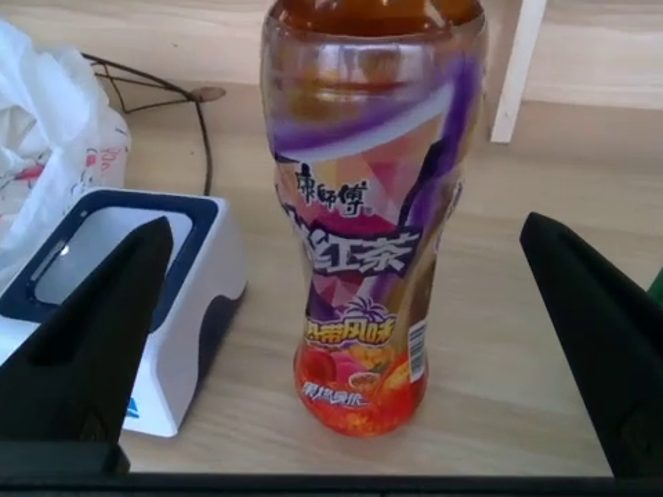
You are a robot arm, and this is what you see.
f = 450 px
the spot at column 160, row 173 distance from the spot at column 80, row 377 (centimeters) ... 39.0
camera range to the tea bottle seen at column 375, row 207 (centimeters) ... 12.5
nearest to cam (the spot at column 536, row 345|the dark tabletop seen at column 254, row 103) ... no dark tabletop visible
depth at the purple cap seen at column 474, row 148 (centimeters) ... not in frame
